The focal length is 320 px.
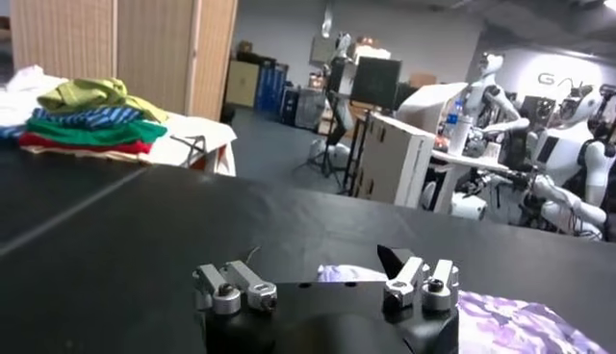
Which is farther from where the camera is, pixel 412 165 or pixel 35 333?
pixel 412 165

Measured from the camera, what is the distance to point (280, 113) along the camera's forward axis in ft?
23.518

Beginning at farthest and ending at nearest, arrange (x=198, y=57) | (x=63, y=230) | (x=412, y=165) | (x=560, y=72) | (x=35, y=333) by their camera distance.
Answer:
(x=560, y=72) → (x=198, y=57) → (x=412, y=165) → (x=63, y=230) → (x=35, y=333)

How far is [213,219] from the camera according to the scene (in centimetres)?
47.7

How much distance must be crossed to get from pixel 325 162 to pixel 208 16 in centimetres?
206.3

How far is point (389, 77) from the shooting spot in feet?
7.020

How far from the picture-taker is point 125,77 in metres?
2.037

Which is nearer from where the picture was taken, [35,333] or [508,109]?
[35,333]

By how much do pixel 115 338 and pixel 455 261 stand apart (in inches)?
18.08

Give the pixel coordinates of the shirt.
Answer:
(510, 322)

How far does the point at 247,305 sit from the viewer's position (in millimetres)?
158

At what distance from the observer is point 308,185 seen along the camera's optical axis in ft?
10.382

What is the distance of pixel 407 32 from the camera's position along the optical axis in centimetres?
653.5

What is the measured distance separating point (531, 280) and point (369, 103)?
1.876 metres

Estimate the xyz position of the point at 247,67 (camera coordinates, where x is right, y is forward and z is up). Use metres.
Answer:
(-1.361, 7.077, 2.469)

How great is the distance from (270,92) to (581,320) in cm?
716.8

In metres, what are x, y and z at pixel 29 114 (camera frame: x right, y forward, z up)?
(-0.678, 0.761, 0.153)

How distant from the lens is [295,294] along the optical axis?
6.49 inches
